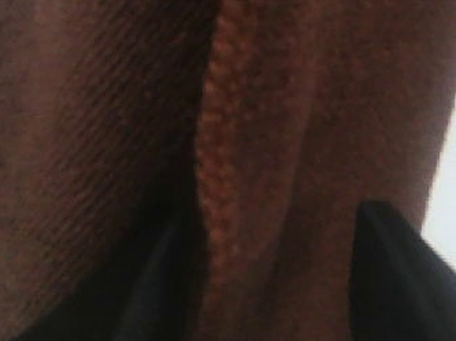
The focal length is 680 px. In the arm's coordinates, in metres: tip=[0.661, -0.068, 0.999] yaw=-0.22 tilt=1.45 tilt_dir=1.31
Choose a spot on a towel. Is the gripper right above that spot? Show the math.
Towel: at (244, 43)
Going straight down, the gripper lands at: (271, 251)
Offset right in the image ≈ -0.019 m
Offset up in the image ≈ -0.006 m, ignoring height (the point only appears above the landing spot because of the viewpoint)
Image right, in the arm's axes = (cos(yaw), sin(yaw)) = (cos(-0.22), sin(-0.22)) = (0.976, -0.218)
Image up, in the arm's axes = (-sin(yaw), cos(yaw)) = (0.218, 0.976)
Move = offset right * image right + offset up * image up = -0.019 * (0.976, -0.218) + (-0.006) * (0.218, 0.976) = (-0.020, -0.002) m
Goal = tip + move = (0.661, -0.068) + (-0.020, -0.002) = (0.641, -0.070) m
Length of the move = sqrt((-0.020)^2 + (-0.002)^2) = 0.02010 m
Lined up (within 0.02 m)? 0.02010 >= 0.02, so no
